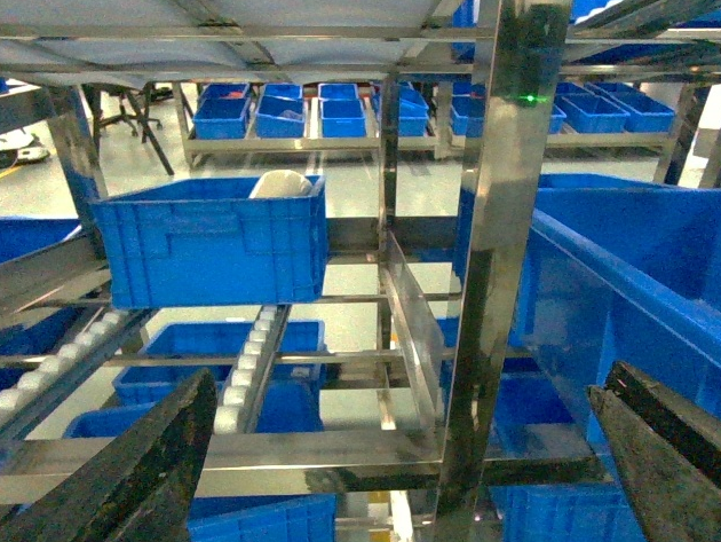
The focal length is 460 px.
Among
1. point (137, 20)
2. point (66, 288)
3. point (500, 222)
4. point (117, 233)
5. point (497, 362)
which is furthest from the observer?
point (66, 288)

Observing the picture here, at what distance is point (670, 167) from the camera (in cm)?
100.8

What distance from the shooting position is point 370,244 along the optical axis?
1093 mm

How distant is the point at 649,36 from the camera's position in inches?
19.43

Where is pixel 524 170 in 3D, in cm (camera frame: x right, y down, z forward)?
(9.8, -6.0, 27.5)

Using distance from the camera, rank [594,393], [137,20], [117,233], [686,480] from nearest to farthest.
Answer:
1. [686,480]
2. [594,393]
3. [137,20]
4. [117,233]

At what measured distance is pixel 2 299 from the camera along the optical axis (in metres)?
0.79

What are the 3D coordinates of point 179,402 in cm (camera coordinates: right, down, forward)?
(-3.3, 2.4, 8.4)

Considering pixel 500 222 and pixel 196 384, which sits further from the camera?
pixel 500 222

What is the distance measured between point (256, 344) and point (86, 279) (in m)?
0.56

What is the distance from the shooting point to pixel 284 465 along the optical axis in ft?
1.30

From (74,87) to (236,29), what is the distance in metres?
0.64

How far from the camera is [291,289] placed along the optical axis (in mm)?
704

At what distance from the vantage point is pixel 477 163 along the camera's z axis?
0.28m

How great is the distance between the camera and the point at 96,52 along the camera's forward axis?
1.784 feet

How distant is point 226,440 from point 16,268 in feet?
2.13

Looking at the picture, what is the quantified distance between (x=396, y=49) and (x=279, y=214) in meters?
0.27

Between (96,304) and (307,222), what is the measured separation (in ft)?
1.56

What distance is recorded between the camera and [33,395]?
1.636 feet

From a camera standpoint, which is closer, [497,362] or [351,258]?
[497,362]

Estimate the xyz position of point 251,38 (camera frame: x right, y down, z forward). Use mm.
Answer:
(-107, -228, 461)

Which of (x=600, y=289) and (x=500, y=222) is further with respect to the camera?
(x=600, y=289)

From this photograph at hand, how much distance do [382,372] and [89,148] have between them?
90.2cm
